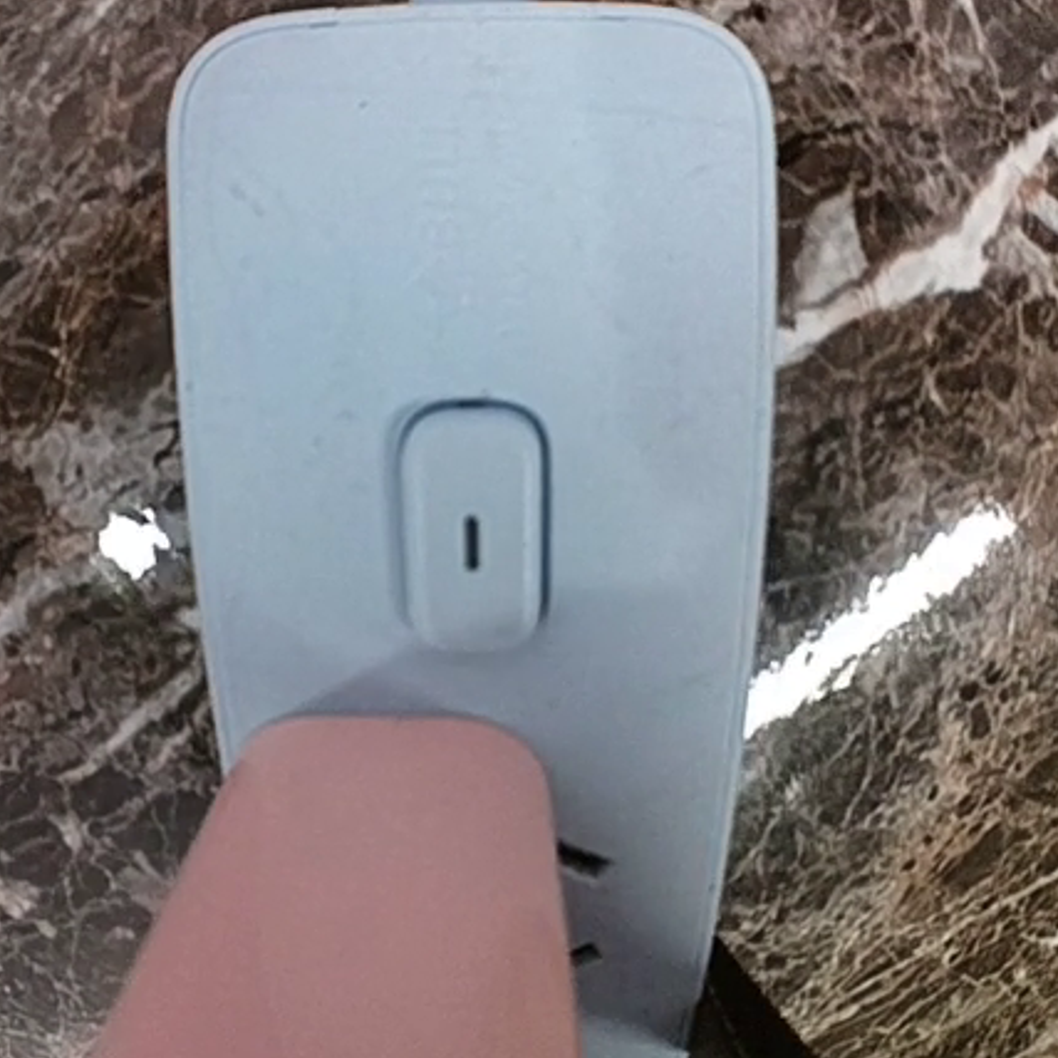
Question: Report the longest visible dimension of the switch. Answer in centimeters.
Answer: 1.8

Question: Camera-to-switch range? Answer in centimeters.
Answer: 5.9

